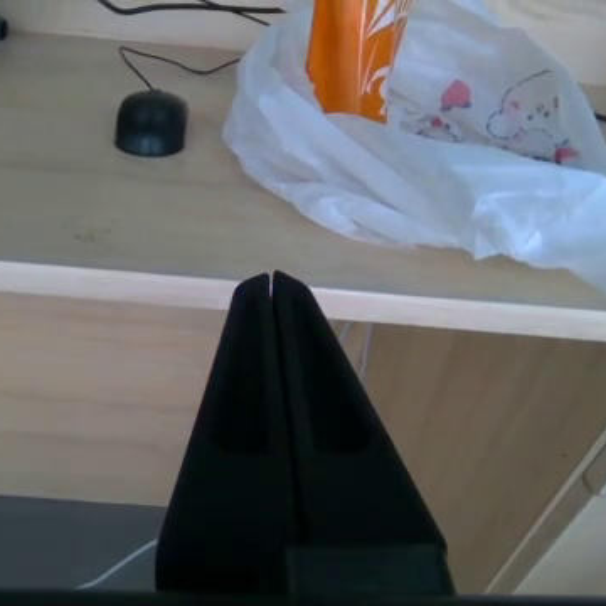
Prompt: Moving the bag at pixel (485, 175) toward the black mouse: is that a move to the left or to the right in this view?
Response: left

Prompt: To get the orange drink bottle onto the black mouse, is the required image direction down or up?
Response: down

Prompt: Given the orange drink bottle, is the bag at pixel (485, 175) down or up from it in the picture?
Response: down

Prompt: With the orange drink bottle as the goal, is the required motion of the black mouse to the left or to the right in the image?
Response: right

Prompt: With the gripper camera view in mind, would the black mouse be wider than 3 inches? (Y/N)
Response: N

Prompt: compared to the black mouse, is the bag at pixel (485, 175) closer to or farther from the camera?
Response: closer

